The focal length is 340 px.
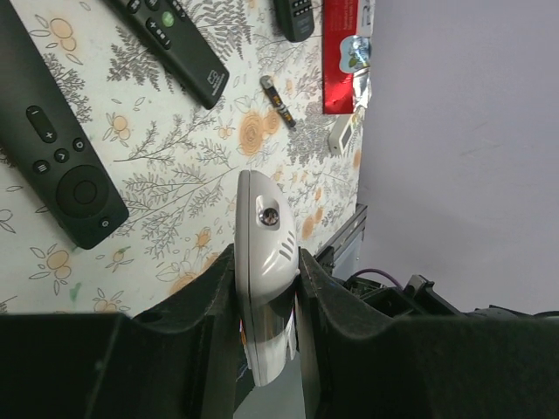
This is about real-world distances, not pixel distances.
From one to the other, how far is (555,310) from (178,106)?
779 millimetres

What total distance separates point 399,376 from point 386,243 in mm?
795

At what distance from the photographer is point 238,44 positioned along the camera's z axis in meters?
0.306

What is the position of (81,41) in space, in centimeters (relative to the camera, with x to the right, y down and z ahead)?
(-10.9, -9.8, 19.3)

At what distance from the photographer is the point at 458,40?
57.1 centimetres

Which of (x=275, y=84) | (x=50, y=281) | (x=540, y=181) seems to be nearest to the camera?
(x=50, y=281)

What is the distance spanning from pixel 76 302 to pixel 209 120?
17.3 centimetres

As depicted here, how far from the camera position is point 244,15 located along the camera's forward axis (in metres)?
0.305

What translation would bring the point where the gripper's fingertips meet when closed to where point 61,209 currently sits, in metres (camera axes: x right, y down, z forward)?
(-0.118, -0.020, 0.042)

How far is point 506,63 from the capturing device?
551 millimetres

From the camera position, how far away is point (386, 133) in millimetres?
688

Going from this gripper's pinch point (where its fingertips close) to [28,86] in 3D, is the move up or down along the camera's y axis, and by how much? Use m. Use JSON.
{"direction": "up", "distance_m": 0.079}

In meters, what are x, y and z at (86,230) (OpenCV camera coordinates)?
(-0.113, 0.011, 0.207)

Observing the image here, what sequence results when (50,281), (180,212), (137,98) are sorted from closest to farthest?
(50,281) < (137,98) < (180,212)

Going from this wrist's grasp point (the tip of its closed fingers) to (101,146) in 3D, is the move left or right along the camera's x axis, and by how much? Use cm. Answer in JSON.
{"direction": "left", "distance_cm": 10.8}

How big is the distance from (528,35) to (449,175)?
0.250 m

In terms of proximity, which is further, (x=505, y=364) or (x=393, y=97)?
(x=393, y=97)

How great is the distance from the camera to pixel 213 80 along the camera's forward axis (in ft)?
0.882

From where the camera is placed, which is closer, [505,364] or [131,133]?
[505,364]

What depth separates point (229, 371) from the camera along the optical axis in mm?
100

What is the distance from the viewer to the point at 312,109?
45.9 cm

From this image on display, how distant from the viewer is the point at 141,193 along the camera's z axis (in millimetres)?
252

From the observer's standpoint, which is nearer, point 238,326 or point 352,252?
point 238,326

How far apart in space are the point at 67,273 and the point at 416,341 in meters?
0.234

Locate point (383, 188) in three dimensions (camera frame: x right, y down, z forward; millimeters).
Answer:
(240, -53, 738)

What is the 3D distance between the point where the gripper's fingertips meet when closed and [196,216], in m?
0.173

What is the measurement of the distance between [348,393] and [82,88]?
8.49 inches
